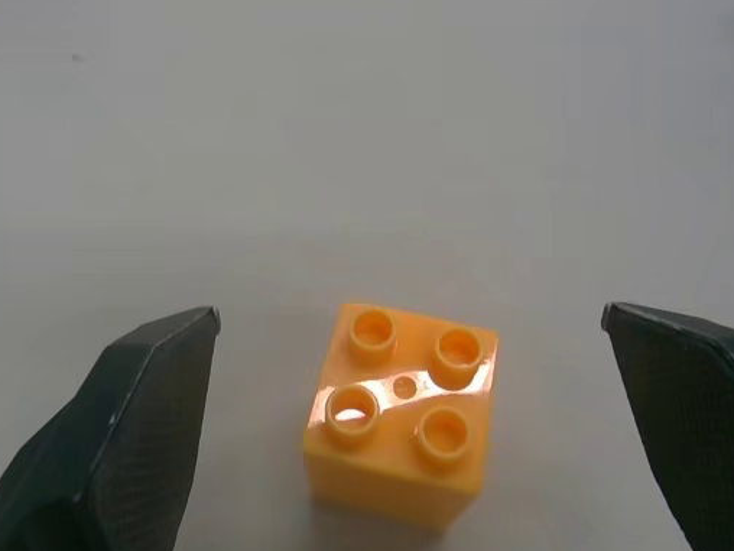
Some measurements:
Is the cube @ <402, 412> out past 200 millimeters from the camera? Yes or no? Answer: No.
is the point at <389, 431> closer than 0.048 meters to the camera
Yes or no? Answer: No.
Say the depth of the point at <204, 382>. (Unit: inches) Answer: About 3 inches.
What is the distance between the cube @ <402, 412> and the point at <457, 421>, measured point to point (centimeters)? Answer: About 1 centimeter.
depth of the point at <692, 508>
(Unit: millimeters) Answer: About 75 millimeters.
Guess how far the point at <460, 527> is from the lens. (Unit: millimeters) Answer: About 111 millimeters.
